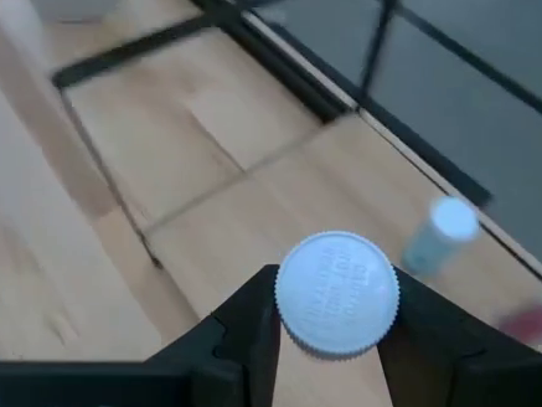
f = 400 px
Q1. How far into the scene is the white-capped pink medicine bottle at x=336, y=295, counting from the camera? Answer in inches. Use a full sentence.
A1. In camera coordinates, the white-capped pink medicine bottle at x=336, y=295 has a depth of 3.2 inches.

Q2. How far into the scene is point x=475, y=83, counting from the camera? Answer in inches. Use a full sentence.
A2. In camera coordinates, point x=475, y=83 has a depth of 65.7 inches.

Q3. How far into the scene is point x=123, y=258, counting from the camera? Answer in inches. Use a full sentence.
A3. In camera coordinates, point x=123, y=258 has a depth of 12.3 inches.

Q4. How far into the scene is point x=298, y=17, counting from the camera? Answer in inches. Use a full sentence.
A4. In camera coordinates, point x=298, y=17 has a depth of 73.0 inches.

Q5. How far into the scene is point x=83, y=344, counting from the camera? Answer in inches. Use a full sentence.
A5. In camera coordinates, point x=83, y=344 has a depth of 11.0 inches.

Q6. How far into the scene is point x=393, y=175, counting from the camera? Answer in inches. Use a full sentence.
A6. In camera coordinates, point x=393, y=175 has a depth of 12.0 inches.

